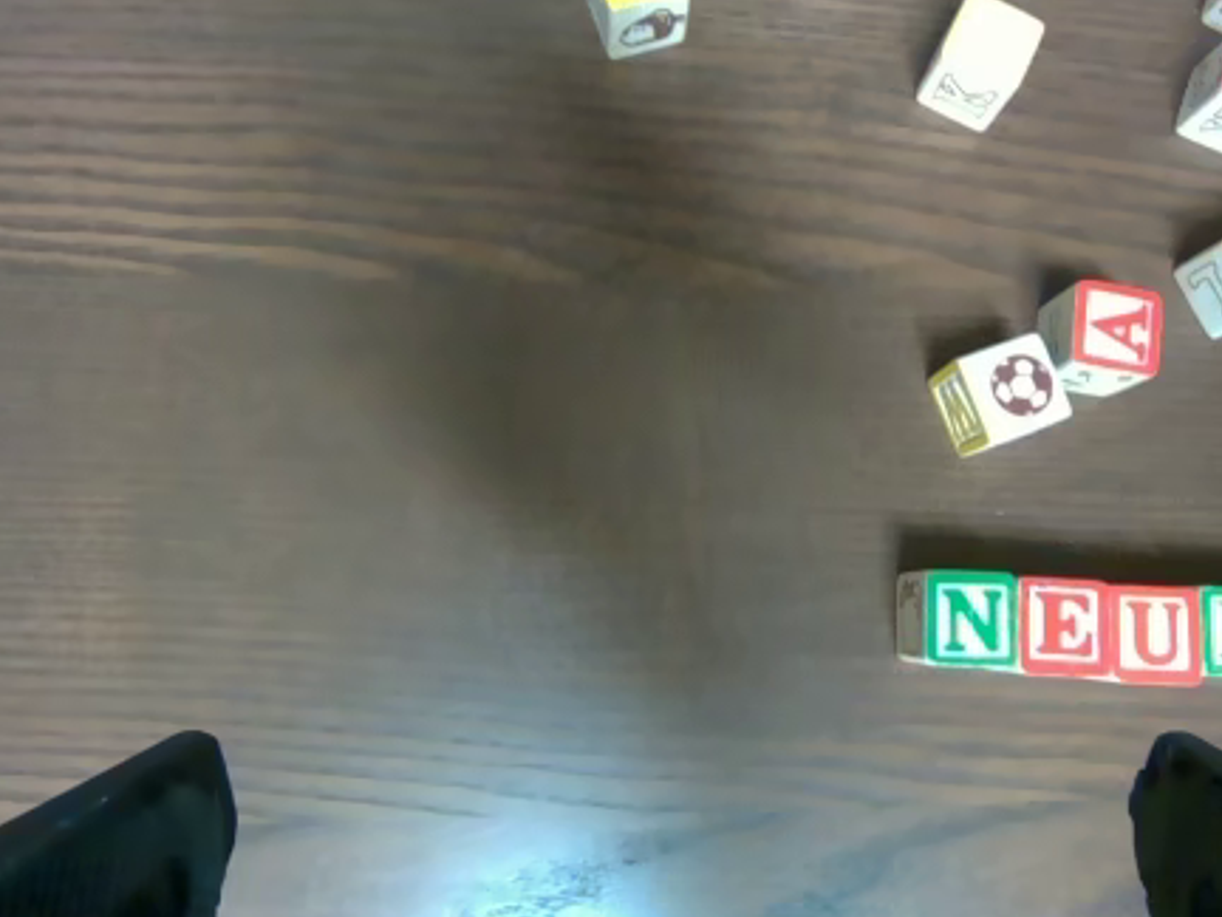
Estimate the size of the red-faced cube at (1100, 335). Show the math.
True span ≈ 3.8 cm
Edges: (1100, 281), (1100, 394)
Apparent span = 394 − 281 = 113 px
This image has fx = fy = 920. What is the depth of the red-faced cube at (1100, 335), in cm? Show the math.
Depth = focal length × true span ÷ apparent span = 920 × 3.8 ÷ 113 = 30.9 cm
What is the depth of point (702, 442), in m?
0.319
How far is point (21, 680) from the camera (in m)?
0.290
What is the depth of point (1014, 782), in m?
0.308
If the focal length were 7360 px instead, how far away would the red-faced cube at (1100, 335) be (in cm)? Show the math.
Depth = focal length × true span ÷ apparent span = 7360 × 3.8 ÷ 113 = 247.5 cm
